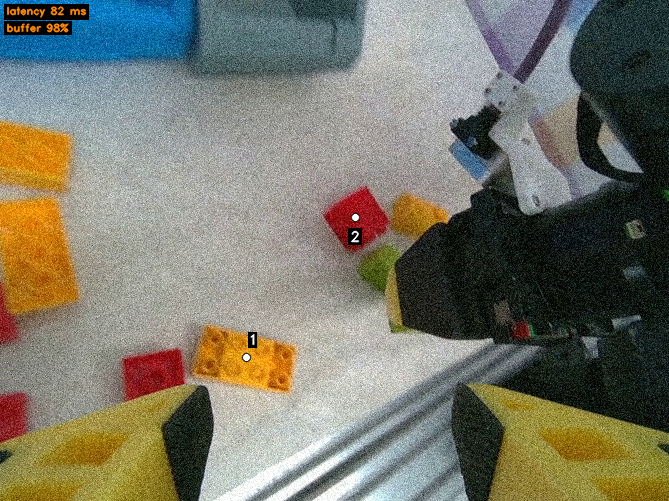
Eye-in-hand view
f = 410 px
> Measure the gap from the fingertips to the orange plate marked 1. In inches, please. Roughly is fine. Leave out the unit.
7
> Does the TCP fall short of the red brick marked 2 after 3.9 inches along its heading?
Yes
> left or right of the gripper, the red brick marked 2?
right
